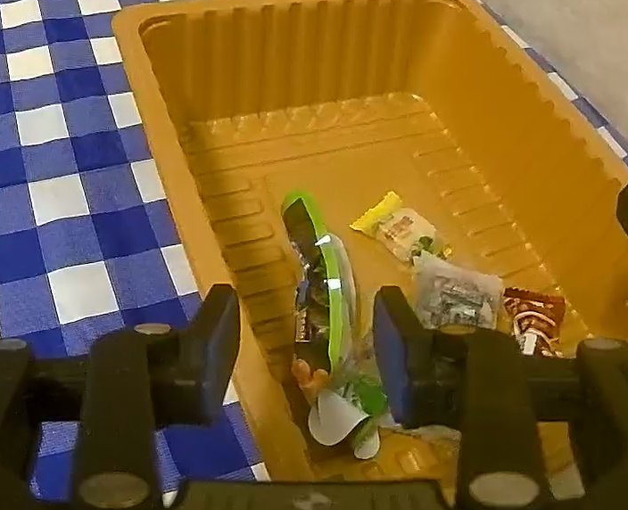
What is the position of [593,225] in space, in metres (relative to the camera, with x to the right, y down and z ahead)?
(0.139, -0.011, 0.311)

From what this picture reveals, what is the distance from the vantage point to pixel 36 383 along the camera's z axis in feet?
0.295

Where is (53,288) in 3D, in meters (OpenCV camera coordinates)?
(-0.116, 0.018, 0.284)

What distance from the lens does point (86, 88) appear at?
14.20 inches

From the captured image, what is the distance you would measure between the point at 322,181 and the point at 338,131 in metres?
0.041

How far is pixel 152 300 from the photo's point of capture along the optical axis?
0.291 metres

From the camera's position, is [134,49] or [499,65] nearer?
[134,49]

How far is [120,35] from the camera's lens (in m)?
0.294

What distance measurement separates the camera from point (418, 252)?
1.022 feet

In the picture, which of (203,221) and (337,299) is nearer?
(203,221)

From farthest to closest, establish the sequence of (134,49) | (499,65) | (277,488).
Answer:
(499,65) → (134,49) → (277,488)

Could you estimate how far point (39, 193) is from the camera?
31.2 cm

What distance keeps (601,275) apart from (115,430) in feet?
0.945

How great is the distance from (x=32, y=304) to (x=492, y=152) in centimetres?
25.4

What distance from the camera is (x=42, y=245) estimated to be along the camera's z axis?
0.295 metres

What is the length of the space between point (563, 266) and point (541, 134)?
0.070m

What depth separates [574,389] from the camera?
0.303 feet

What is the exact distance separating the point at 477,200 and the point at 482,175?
1.9 centimetres

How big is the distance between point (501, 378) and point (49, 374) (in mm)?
64

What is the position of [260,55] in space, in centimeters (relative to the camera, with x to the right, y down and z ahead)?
(-2.9, -10.6, 34.4)

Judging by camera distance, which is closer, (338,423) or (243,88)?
(338,423)

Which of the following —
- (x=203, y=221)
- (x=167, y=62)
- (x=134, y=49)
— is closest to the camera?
(x=203, y=221)

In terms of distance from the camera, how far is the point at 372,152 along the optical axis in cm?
36.8
